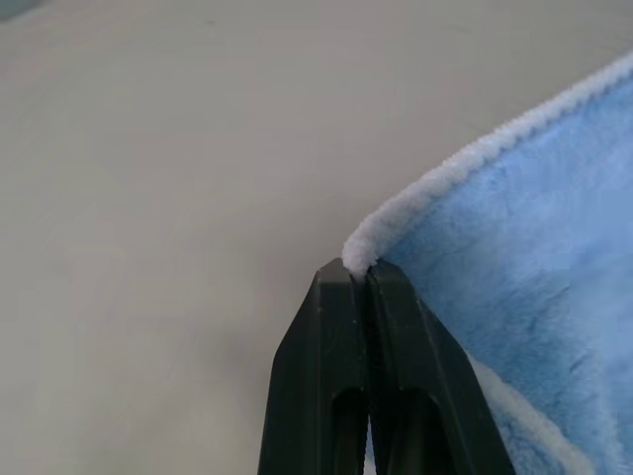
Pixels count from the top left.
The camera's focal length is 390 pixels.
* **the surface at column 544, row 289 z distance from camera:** 100 mm.
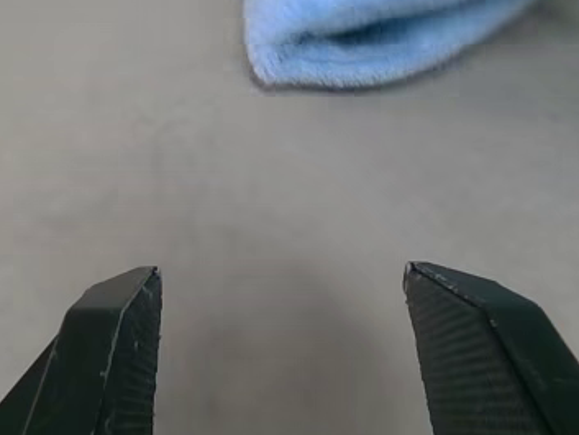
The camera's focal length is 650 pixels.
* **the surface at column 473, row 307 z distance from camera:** 81 mm.
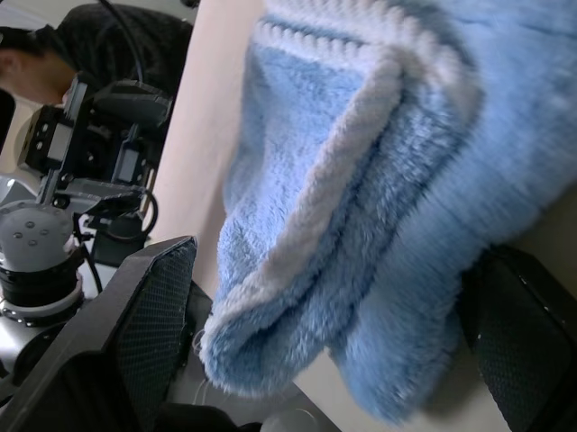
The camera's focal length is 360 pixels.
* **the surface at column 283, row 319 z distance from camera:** 87 mm.
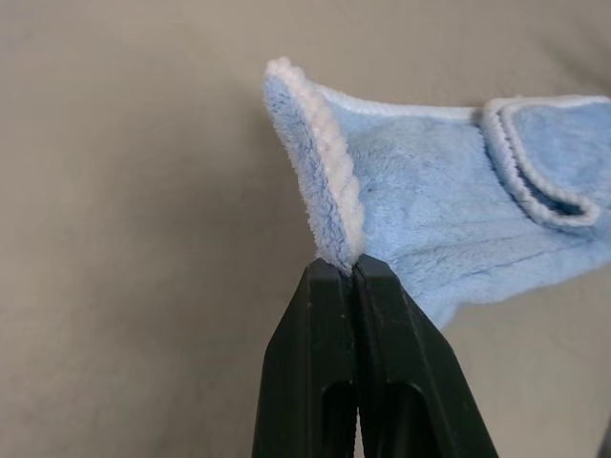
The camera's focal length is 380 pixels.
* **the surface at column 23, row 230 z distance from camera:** 133 mm.
